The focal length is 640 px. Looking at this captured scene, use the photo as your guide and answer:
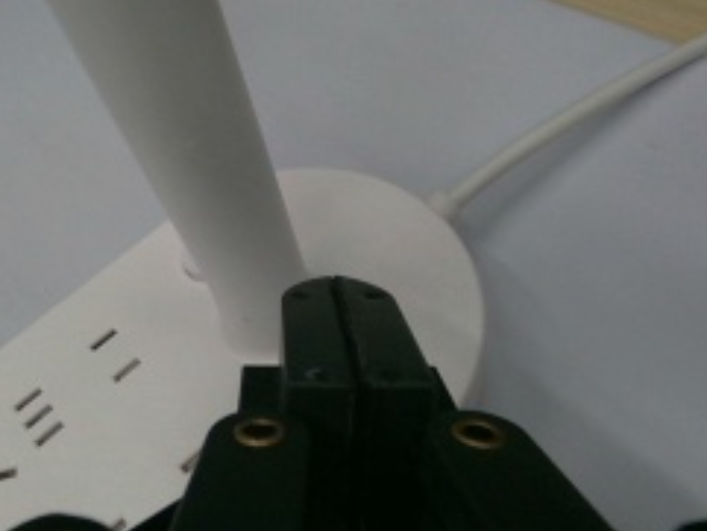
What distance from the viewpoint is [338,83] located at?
253 millimetres

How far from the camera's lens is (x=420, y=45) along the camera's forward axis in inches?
10.17

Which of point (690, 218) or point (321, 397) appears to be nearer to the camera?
point (321, 397)

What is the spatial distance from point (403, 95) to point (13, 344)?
0.529ft

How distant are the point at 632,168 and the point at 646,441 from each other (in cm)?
8.8

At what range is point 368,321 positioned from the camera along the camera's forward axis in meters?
0.09

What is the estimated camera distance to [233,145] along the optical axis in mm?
104

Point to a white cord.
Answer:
(640, 74)

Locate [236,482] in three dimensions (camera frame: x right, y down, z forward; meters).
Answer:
(-0.011, 0.021, 0.061)

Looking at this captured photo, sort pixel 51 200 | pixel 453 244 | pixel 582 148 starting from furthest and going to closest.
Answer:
pixel 51 200 > pixel 582 148 > pixel 453 244

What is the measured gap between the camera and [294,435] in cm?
6.7

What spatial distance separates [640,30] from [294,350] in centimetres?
22.0

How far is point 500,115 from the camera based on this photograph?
0.23 m

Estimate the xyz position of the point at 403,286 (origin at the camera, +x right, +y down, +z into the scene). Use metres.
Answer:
(0.012, 0.005, 0.159)

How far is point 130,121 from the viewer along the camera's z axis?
95mm

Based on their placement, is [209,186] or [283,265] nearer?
[209,186]

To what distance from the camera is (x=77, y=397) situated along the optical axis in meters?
0.15
